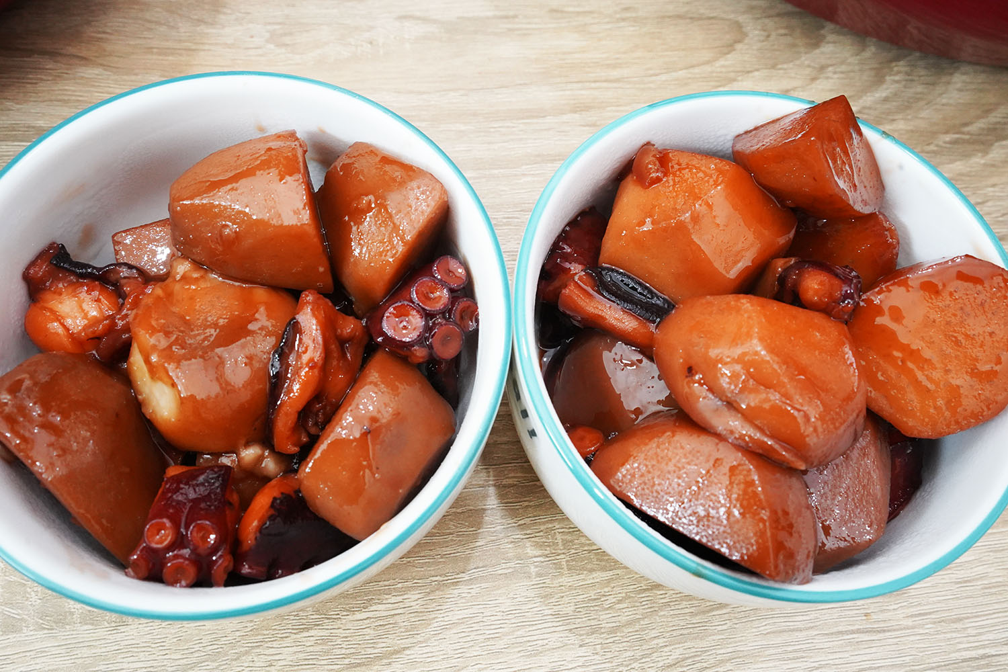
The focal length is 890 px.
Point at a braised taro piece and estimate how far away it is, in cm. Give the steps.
Position in the image: (715, 494)
Edges: (612, 439), (814, 548)
Span in pixels = √((814 - 612)² + (548 - 439)²) = 230 px
Actual span ≈ 5.0 cm
Distance = focal length × actual span / span in pixels = 890 × 5.0 / 230 = 19.3 cm
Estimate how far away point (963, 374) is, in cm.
20.8
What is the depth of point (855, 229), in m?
0.229
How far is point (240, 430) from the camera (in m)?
0.206
